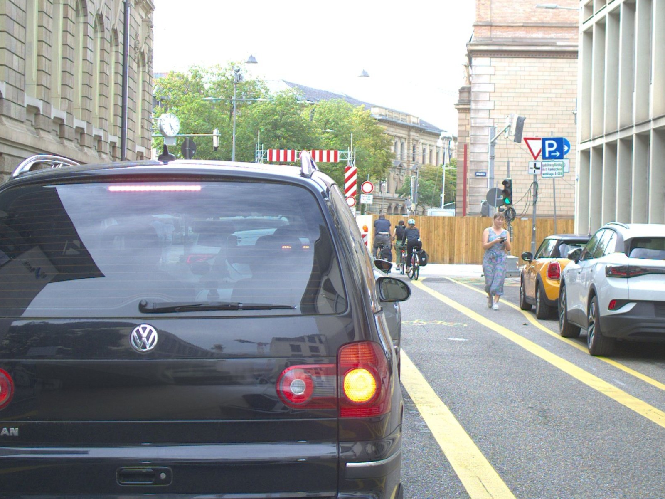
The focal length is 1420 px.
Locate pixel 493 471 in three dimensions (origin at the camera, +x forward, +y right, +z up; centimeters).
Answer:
(888, 100, -137)

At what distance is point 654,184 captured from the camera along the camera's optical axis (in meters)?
37.0

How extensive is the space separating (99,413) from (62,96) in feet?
98.7

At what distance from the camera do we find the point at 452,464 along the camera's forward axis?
9.08 meters

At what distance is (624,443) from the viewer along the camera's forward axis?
10.2m

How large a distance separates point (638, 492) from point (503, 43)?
57087mm

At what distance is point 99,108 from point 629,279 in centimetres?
2548

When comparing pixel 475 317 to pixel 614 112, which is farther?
pixel 614 112

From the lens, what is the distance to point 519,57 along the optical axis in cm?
6424

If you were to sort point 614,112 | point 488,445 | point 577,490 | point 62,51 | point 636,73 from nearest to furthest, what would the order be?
1. point 577,490
2. point 488,445
3. point 62,51
4. point 636,73
5. point 614,112

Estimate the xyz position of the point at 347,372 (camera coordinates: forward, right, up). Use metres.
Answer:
(4.78, 0.05, -0.41)

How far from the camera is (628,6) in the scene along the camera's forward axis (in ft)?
131

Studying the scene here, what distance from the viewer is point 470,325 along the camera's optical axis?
21300 millimetres

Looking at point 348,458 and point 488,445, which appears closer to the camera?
point 348,458

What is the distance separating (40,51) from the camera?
33.0m

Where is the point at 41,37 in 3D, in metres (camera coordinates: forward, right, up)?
(32.98, -6.77, 4.89)

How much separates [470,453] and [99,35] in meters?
31.9

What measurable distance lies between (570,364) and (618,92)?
25960 mm

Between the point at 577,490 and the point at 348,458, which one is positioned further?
the point at 577,490

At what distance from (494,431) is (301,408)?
6123 millimetres

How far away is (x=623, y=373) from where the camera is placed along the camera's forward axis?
15375 millimetres

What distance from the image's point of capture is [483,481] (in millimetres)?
8539

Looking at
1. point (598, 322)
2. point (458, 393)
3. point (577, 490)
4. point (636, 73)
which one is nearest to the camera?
point (577, 490)
